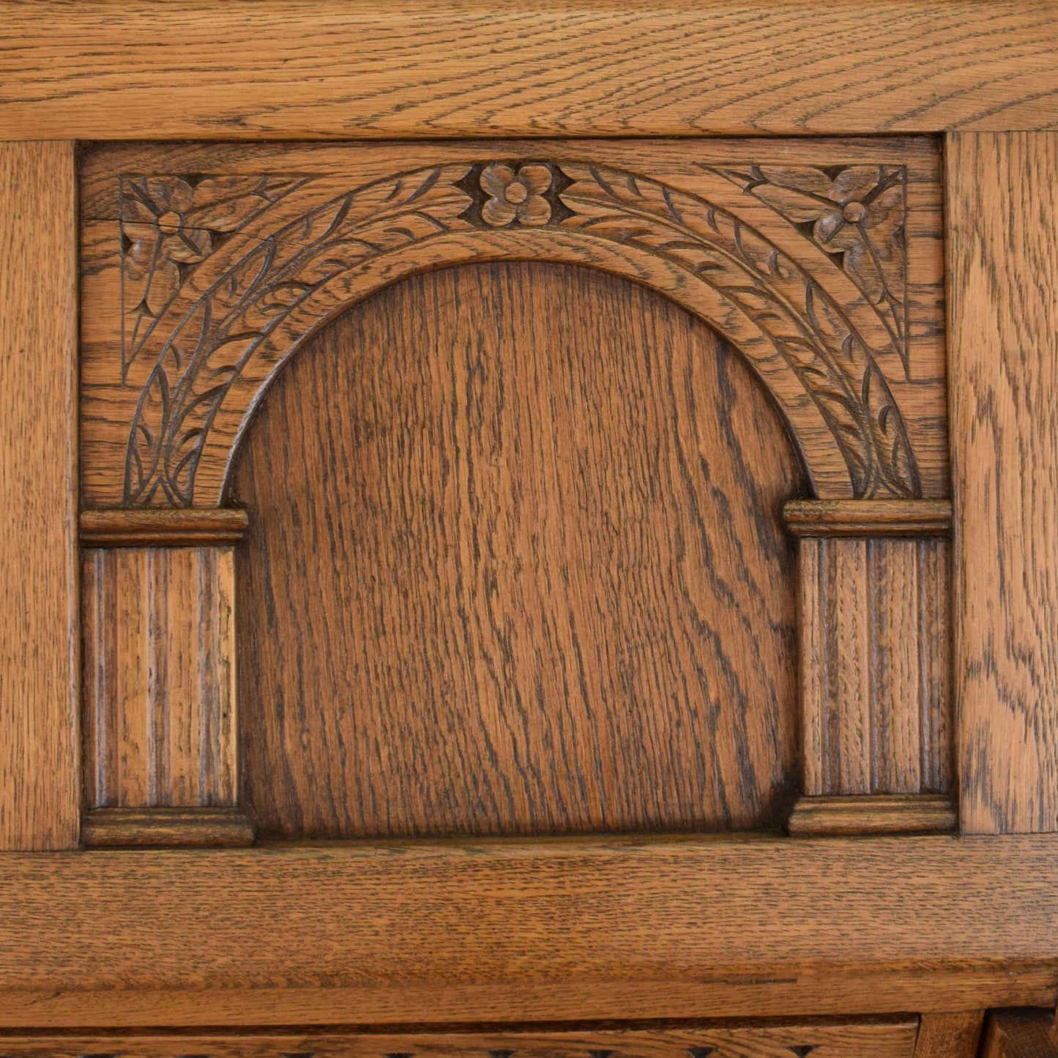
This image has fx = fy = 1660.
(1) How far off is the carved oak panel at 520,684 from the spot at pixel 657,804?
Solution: 6.8 cm
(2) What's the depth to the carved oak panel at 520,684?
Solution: 61.5 cm
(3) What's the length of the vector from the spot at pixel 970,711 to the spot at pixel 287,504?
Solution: 26.2 cm
